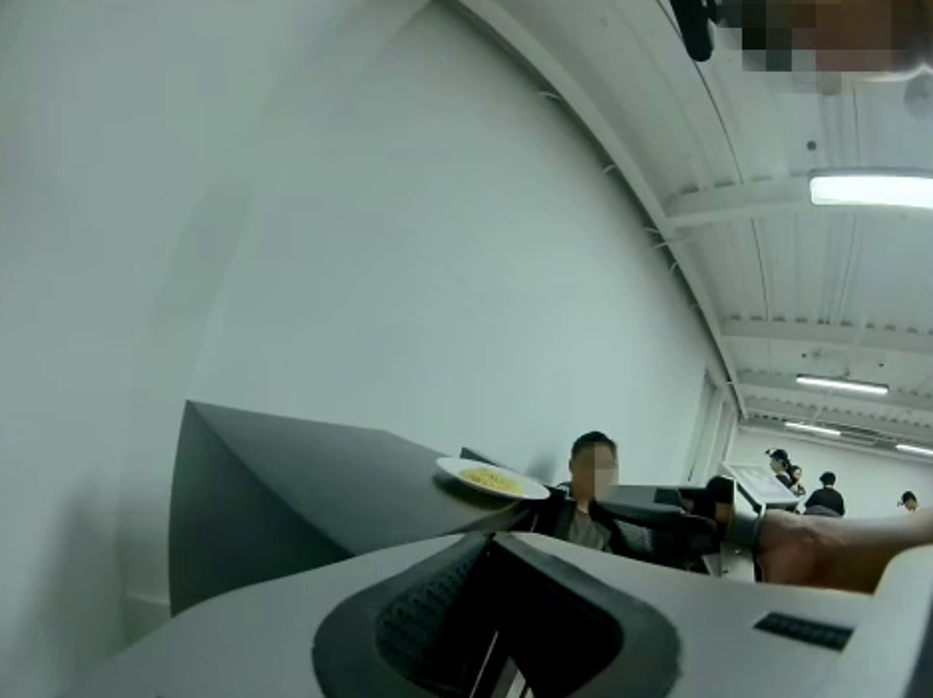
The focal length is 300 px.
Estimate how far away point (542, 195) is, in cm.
120.3
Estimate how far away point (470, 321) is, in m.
1.044
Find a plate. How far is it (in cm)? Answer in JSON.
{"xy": [530, 492], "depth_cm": 38.0}
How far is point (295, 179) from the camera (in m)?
0.626
